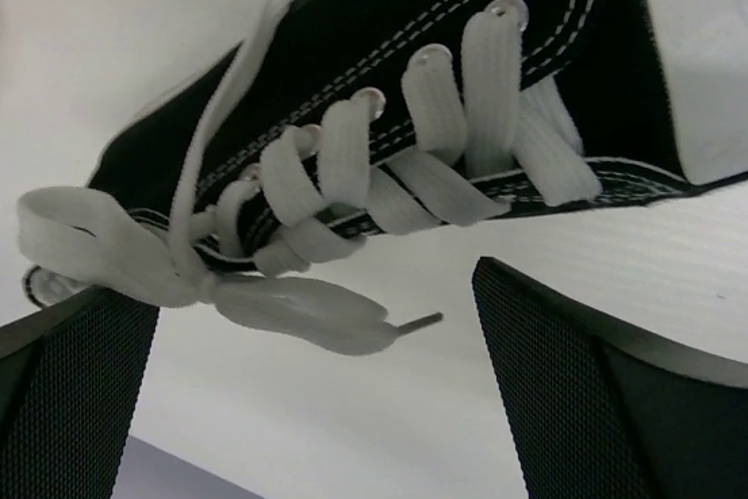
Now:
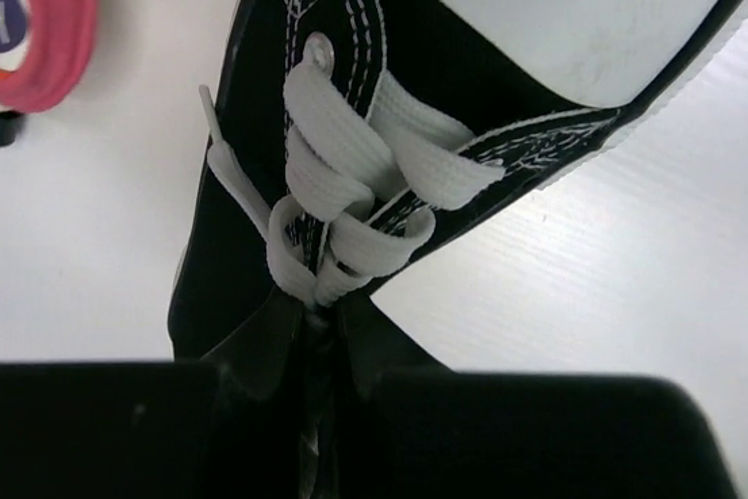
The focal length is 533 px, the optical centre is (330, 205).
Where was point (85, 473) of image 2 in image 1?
on the gripper
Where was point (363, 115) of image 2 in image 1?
moved
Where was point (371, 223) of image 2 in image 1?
moved
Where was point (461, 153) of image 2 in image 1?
moved
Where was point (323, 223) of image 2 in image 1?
moved
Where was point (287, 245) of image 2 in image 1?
moved
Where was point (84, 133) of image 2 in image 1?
[0, 96]
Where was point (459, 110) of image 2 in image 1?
moved
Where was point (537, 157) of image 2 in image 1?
moved
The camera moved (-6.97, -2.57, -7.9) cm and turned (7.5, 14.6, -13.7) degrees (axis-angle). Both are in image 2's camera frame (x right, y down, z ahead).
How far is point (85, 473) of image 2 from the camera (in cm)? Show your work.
In image 1: it moves with the camera, so can't triangulate
Depth by eye: about 3.0 cm
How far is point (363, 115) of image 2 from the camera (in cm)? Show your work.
In image 1: it moved, so can't triangulate
Depth by eye: about 9.7 cm
